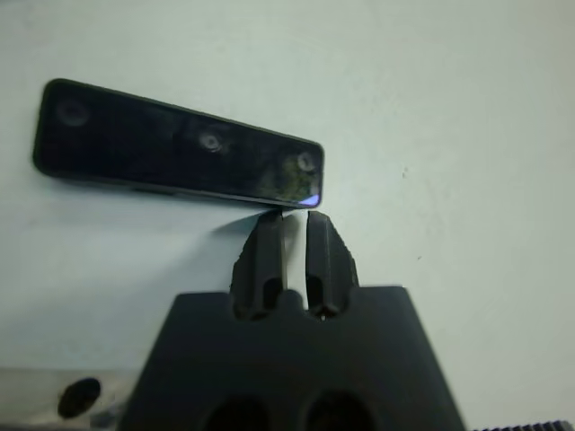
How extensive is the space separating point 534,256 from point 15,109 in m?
0.30

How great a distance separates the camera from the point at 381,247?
13.6 centimetres

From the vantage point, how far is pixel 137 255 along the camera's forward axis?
89 millimetres

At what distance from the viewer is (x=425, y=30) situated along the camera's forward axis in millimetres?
156

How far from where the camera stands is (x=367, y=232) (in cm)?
13.2

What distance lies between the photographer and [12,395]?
0.236ft

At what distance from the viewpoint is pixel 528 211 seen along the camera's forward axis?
0.20 metres

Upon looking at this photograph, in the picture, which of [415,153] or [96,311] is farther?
[415,153]

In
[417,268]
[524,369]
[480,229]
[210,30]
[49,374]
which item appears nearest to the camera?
[49,374]

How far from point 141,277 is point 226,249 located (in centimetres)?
3.0

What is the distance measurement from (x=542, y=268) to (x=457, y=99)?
0.509ft

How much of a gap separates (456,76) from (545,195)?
0.13m

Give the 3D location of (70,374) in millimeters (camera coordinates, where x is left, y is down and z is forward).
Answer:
(69, 44, 80)

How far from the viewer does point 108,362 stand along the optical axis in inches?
3.32

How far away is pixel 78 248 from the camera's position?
0.269 ft

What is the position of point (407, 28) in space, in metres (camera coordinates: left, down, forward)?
(-0.063, -0.114, 0.149)

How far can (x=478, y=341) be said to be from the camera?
0.560 feet

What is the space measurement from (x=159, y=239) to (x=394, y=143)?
122 millimetres

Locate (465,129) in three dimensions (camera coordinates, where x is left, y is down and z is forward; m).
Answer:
(-0.108, -0.065, 0.170)

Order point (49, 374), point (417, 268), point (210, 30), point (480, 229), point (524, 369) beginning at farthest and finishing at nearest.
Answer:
1. point (524, 369)
2. point (480, 229)
3. point (417, 268)
4. point (210, 30)
5. point (49, 374)

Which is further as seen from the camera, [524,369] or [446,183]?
[524,369]

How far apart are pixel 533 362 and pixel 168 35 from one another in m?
0.31

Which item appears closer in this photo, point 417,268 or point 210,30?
point 210,30
